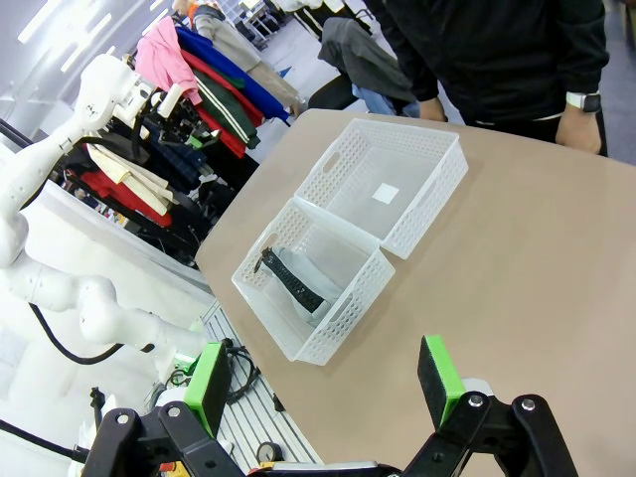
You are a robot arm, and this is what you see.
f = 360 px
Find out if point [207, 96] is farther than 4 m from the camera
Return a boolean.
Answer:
False
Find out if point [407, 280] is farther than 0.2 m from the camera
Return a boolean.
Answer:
True
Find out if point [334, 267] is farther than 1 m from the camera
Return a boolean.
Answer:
False
